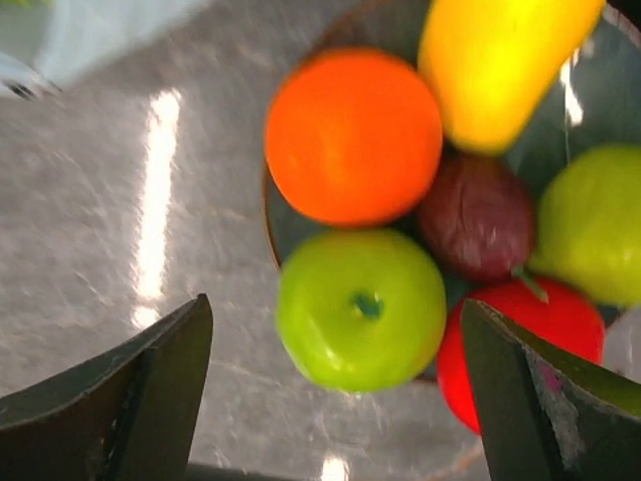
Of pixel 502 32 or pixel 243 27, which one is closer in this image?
pixel 502 32

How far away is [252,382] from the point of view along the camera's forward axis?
0.317 meters

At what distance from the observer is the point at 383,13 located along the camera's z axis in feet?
0.783

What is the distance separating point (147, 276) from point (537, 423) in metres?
0.253

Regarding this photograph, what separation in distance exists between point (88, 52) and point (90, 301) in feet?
0.517

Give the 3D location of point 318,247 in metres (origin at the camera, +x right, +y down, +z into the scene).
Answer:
(-0.001, 0.003, 0.222)

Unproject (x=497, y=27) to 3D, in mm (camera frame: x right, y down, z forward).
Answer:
(67, -81, 193)

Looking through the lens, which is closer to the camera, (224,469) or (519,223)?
(519,223)

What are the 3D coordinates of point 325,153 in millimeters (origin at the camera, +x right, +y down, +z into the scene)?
(2, -34, 201)

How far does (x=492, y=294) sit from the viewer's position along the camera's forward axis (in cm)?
23.1

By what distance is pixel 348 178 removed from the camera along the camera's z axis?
203 mm

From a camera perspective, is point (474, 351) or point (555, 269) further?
point (555, 269)

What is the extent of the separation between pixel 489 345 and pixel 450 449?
23.6 centimetres

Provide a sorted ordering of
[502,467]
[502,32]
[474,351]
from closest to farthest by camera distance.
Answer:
[502,467]
[474,351]
[502,32]

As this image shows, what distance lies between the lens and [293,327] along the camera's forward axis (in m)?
0.216

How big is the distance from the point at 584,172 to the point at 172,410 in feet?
0.627

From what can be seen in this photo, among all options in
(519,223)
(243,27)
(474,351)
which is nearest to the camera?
(474,351)

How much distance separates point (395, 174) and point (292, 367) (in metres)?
0.158

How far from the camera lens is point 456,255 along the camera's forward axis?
22.5 centimetres

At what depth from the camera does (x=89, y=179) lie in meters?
0.290

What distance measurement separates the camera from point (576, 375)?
0.284 ft

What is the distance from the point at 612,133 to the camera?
253 millimetres

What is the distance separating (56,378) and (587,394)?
0.089 m
